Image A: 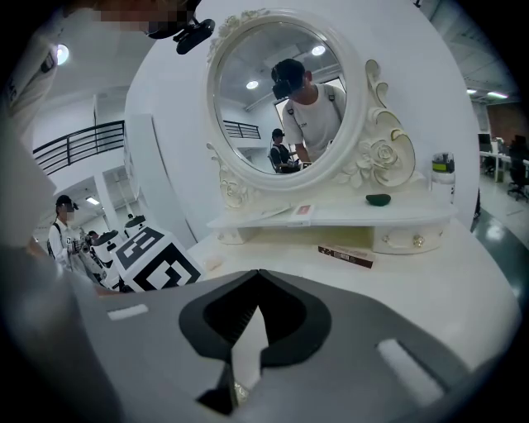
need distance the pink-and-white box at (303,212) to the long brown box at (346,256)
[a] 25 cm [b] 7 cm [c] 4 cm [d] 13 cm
[d]
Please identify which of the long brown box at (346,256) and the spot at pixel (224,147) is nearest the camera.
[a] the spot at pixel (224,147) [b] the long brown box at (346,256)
[b]
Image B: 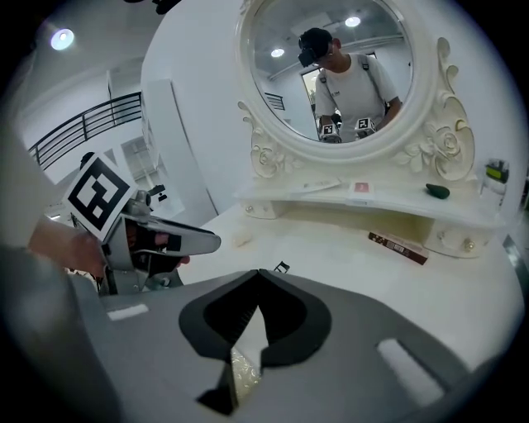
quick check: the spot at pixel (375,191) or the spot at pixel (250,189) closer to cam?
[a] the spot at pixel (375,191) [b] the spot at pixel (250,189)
[a]
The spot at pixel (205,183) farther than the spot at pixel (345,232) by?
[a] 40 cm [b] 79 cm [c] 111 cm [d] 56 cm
[b]
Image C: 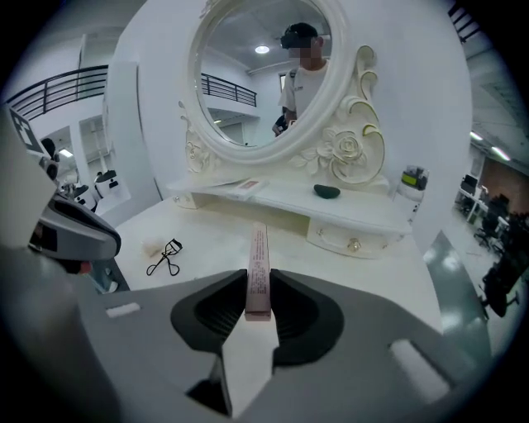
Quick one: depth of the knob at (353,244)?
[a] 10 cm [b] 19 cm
[b]
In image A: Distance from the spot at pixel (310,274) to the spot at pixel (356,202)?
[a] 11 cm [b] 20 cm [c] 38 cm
[b]
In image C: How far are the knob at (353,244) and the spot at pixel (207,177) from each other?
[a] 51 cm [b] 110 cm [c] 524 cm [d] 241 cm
[a]
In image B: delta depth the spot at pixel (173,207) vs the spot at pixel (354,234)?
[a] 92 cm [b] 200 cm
[a]
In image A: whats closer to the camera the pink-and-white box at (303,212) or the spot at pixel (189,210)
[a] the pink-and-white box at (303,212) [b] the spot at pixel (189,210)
[a]
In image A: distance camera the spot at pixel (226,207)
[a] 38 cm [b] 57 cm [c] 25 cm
[b]
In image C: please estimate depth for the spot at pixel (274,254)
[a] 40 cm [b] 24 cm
[b]
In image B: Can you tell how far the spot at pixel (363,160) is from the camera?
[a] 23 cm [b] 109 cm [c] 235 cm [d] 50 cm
[a]
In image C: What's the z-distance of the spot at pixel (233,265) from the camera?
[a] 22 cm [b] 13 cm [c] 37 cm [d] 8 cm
[a]
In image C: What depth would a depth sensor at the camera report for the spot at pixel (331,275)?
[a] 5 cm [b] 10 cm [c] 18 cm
[c]
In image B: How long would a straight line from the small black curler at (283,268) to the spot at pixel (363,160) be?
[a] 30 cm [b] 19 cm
[a]
